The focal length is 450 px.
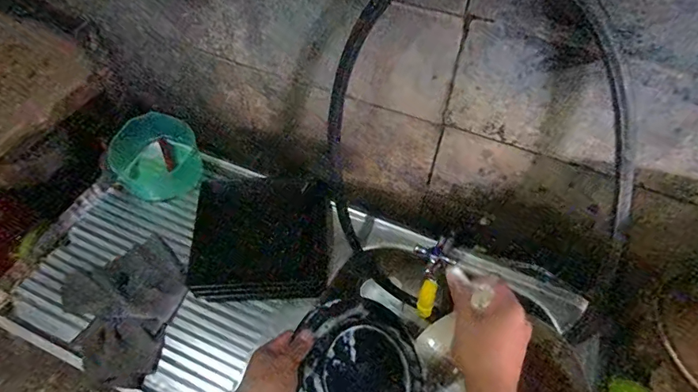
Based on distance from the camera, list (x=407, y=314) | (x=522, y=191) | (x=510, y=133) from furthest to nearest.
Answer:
(x=407, y=314) → (x=522, y=191) → (x=510, y=133)

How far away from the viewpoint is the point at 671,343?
1.585ft

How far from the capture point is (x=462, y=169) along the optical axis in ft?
2.002

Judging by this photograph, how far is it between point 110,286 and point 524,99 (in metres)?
0.627

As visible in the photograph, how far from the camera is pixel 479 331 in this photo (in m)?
0.466

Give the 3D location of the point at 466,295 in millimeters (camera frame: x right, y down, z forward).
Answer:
(129, 110, 487)

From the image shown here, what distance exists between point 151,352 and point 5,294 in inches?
9.82

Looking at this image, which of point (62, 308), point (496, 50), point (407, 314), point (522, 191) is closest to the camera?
point (496, 50)

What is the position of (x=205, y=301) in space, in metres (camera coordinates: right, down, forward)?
(-0.219, 0.161, 0.679)

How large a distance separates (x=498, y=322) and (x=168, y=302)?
1.539 feet

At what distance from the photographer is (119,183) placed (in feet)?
2.535

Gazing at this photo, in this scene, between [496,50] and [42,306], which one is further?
[42,306]

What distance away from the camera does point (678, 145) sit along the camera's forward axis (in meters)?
0.443

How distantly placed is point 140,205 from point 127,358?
0.260 meters

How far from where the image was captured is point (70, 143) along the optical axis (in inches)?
27.39

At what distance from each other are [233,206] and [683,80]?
58.7cm

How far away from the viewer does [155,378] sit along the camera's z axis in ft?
2.054

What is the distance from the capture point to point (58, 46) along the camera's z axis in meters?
0.618

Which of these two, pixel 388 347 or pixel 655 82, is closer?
pixel 655 82

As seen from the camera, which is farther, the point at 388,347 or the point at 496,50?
the point at 388,347

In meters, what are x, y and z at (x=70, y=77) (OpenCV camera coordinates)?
(-0.410, -0.175, 0.657)

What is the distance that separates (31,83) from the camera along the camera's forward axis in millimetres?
632

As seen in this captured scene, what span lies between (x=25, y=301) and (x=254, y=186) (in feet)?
1.241
